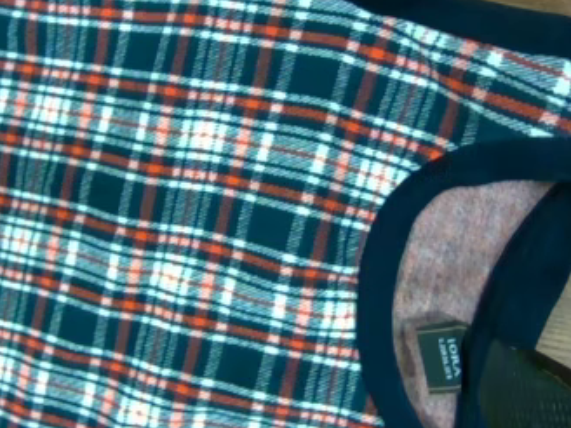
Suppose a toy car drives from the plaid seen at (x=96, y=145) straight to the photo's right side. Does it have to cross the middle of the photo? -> yes
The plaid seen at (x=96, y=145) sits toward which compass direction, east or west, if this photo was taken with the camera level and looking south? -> east
